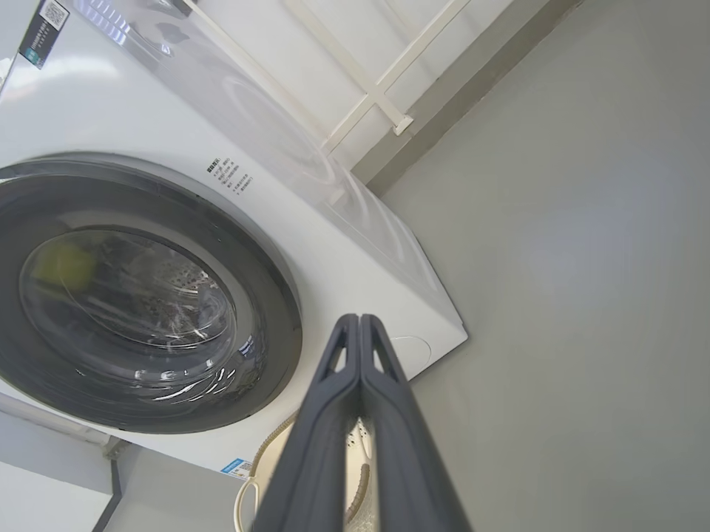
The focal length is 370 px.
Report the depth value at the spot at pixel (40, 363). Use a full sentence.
Looking through the camera, the spot at pixel (40, 363) is about 502mm away.
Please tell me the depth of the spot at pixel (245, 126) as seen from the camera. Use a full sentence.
The spot at pixel (245, 126) is at a depth of 450mm.
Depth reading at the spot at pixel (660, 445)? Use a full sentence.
In camera coordinates, the spot at pixel (660, 445) has a depth of 346mm.
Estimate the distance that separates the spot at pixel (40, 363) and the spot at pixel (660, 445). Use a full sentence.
The straight-line distance between the spot at pixel (40, 363) and the spot at pixel (660, 445) is 768mm.
